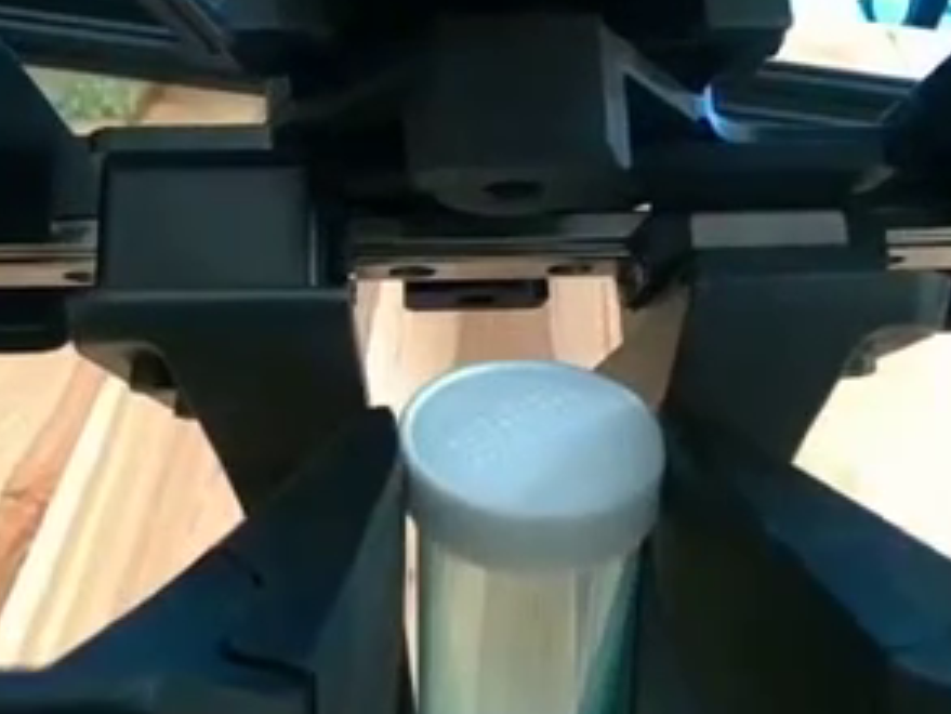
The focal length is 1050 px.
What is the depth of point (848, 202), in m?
0.127
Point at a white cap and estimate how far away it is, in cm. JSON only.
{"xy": [533, 452], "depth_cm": 9.6}
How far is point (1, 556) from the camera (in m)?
0.305
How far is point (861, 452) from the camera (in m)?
0.376
